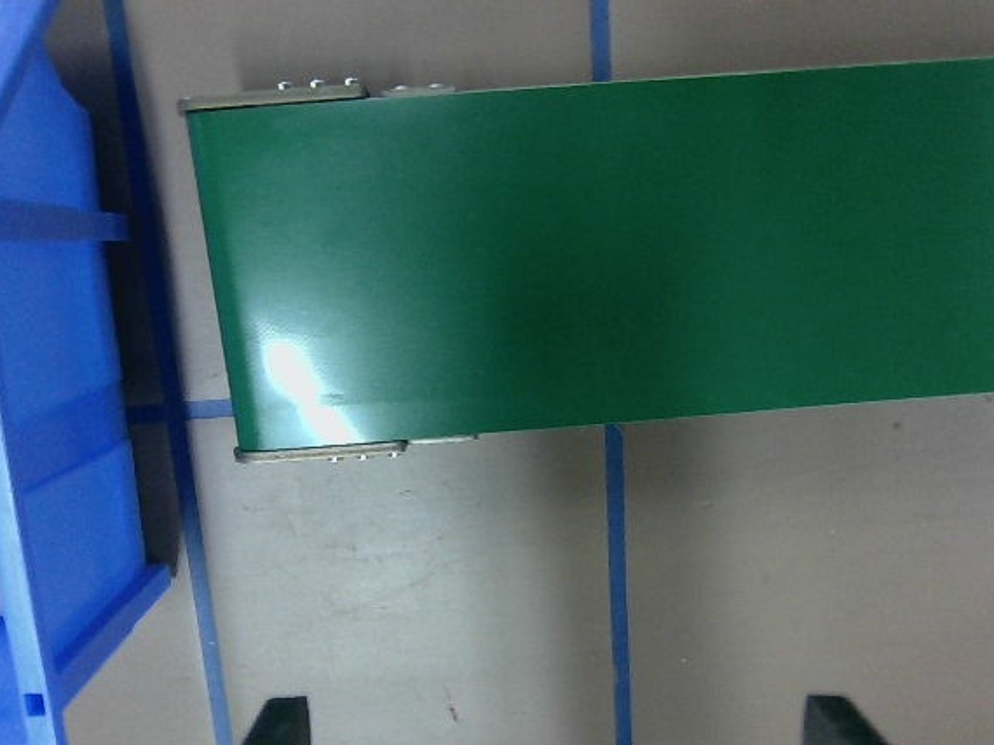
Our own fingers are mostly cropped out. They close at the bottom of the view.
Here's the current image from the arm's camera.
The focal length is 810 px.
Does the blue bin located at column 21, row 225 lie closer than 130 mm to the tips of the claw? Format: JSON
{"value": false}
